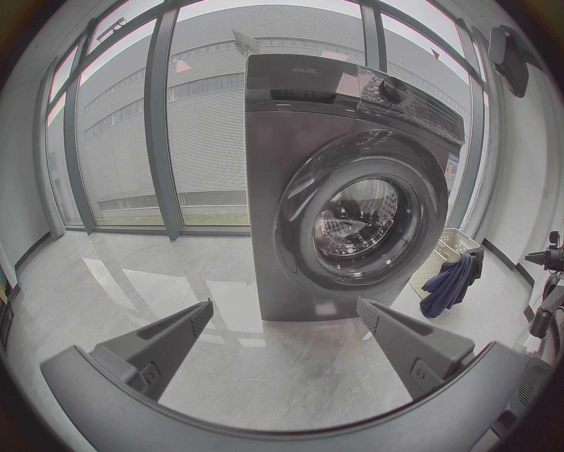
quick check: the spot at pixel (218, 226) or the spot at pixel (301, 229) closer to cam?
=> The spot at pixel (301, 229).
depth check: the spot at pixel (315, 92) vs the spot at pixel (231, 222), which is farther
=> The spot at pixel (231, 222).
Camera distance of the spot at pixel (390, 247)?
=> About 16.7 inches.
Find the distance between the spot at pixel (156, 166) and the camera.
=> About 32.5 inches.
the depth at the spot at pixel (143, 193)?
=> About 40.3 inches.
